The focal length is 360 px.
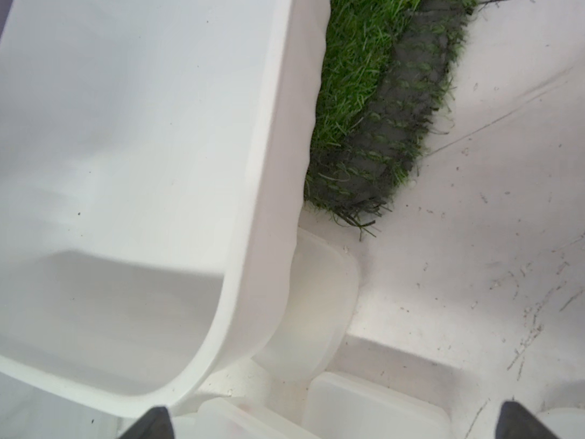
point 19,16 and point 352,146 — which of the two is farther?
point 19,16

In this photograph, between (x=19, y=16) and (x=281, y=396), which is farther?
(x=19, y=16)

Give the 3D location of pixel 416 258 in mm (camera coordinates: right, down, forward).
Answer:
(69, 20, 195)

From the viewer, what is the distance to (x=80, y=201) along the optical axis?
0.315 metres

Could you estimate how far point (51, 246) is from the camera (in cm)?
30.2

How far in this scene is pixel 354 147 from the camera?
0.699ft

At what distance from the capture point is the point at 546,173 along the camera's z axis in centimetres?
17.2

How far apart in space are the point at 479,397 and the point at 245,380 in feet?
0.447

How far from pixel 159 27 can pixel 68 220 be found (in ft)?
0.544

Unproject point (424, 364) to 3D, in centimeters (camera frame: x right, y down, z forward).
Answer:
(6.9, 7.0, 18.1)

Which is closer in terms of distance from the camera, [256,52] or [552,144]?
[552,144]

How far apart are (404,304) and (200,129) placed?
180 millimetres

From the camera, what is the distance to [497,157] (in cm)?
18.6

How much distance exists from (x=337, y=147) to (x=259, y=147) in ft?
0.272

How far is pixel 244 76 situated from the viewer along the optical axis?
259mm

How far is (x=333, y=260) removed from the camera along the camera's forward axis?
0.720 ft

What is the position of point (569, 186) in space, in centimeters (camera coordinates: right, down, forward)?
(13.8, -1.5, 16.6)

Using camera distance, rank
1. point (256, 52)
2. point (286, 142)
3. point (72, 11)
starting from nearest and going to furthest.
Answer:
point (286, 142)
point (256, 52)
point (72, 11)

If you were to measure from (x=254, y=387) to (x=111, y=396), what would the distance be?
9.2 centimetres

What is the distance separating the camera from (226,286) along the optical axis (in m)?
0.138

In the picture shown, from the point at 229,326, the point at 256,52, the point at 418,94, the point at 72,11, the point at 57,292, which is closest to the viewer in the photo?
the point at 229,326

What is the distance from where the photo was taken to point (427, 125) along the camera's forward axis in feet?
0.681

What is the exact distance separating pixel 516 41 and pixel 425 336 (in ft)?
0.534
